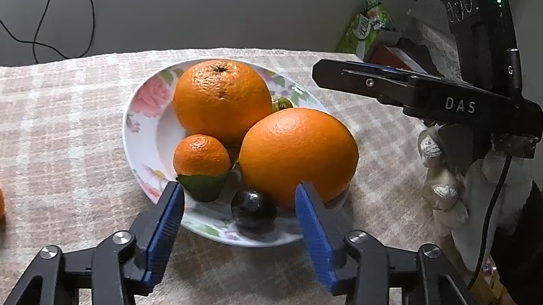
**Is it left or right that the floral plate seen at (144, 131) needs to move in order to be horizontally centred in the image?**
right

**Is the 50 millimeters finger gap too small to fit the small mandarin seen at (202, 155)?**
No

